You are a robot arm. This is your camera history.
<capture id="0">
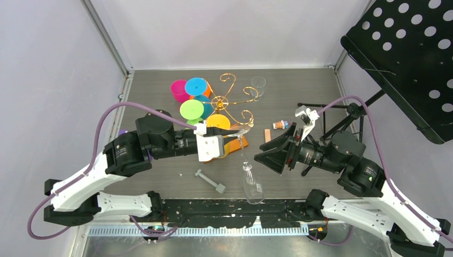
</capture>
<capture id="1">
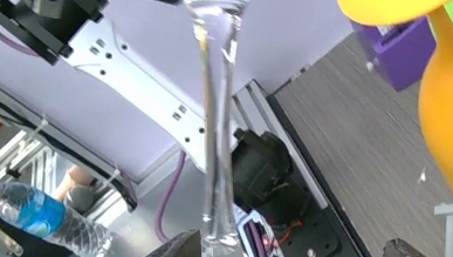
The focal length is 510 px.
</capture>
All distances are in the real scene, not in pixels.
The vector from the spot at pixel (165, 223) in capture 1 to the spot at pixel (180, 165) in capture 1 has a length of 4 inches.
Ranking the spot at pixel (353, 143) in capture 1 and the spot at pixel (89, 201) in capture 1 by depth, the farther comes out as the spot at pixel (89, 201) in capture 1.
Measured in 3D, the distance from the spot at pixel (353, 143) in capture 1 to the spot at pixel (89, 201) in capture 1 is 22 inches.
